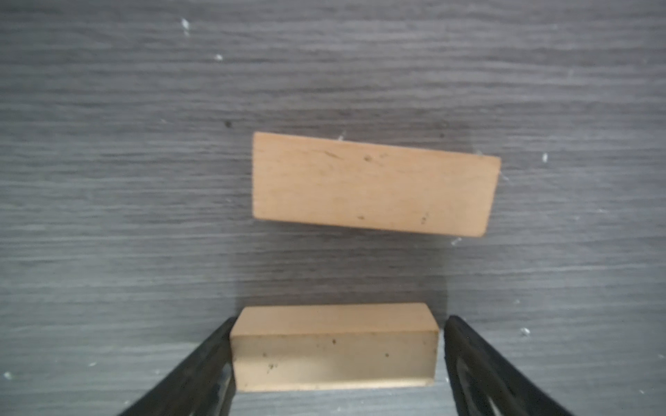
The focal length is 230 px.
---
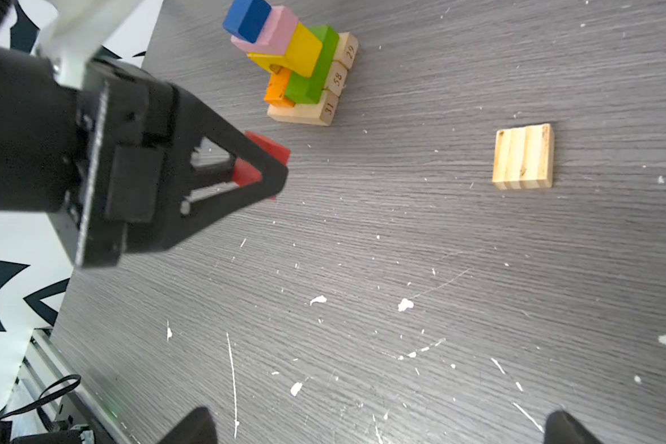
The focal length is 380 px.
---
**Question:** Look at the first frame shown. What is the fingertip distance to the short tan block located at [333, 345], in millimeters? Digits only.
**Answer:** 14

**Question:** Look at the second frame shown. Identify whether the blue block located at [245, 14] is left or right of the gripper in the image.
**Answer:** left

